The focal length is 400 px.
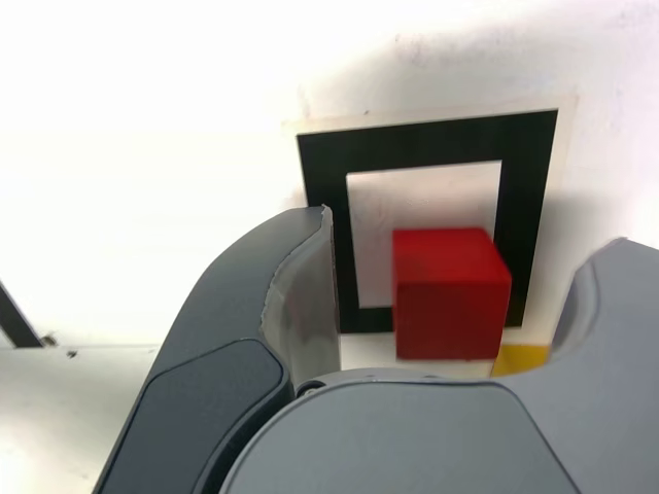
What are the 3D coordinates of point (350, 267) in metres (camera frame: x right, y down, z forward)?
(0.011, 0.009, 0.188)

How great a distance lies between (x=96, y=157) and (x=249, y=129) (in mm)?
69

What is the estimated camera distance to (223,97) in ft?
0.499

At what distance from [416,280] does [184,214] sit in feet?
0.347

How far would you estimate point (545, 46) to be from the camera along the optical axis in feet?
0.443

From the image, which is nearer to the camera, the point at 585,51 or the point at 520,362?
the point at 585,51

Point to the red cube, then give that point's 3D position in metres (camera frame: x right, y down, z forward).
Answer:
[450, 291], at (0.044, 0.016, 0.143)

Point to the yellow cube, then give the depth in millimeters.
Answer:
(521, 359), 204 millimeters

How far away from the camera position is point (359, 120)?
153 mm

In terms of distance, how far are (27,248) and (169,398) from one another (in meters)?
0.180

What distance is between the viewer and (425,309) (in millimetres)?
148

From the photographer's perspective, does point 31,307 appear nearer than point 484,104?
No

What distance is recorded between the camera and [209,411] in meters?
0.065

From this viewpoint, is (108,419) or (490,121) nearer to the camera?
(490,121)

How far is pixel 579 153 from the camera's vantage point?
0.152 metres

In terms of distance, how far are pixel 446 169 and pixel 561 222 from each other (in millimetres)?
56

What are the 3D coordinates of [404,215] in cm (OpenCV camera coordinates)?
(3.3, -1.4, 17.2)

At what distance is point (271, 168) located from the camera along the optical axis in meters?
0.165

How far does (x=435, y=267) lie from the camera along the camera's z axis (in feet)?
0.493
